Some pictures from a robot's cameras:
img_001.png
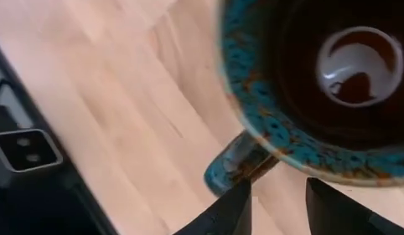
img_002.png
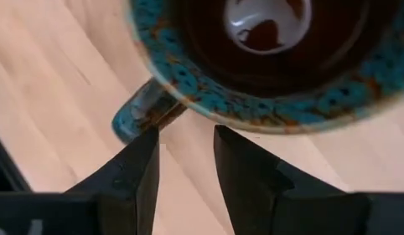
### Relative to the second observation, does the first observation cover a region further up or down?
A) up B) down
A

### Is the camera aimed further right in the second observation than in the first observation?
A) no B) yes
B

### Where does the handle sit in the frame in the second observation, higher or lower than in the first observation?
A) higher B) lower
A

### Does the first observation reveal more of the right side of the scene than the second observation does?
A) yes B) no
B

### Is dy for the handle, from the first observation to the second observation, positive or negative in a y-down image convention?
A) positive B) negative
B

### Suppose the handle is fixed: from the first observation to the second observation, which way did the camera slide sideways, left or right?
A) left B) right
B

